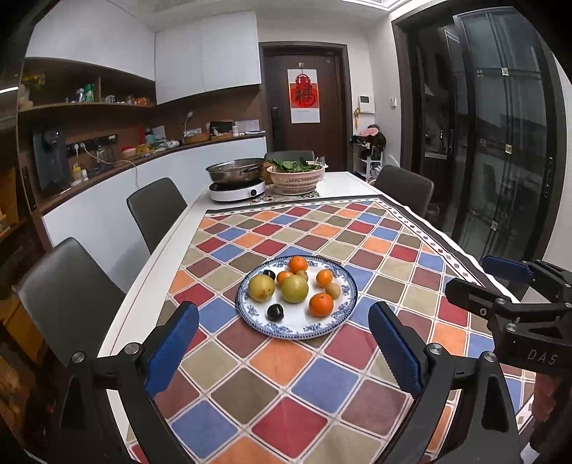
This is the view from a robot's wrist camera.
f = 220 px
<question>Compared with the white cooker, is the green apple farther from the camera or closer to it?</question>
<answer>Closer</answer>
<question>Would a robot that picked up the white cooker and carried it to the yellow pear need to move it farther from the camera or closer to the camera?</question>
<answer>Closer</answer>
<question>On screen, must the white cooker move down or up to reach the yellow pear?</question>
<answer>Down</answer>
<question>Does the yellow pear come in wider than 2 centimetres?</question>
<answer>Yes</answer>
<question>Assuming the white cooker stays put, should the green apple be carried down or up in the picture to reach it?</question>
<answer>Up</answer>
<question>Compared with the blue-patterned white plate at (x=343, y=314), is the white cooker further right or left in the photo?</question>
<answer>Left</answer>
